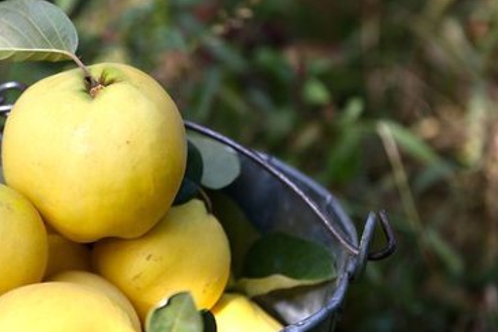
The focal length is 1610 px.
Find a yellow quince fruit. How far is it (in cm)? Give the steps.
Location: (95, 151)
Opposite edges: (4, 128), (183, 173)
Size in pixels = sqrt((183 - 4)**2 + (173 - 128)**2) = 185 px
Physical size ~ 9.1 cm
Distance = focal length * physical size / size in pixels = 1610 * 9.1 / 185 = 79.2 cm
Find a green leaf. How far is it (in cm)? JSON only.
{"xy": [14, 33], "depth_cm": 81.7}
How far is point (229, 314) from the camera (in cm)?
86.6
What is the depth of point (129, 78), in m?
0.806
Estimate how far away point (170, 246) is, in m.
0.843
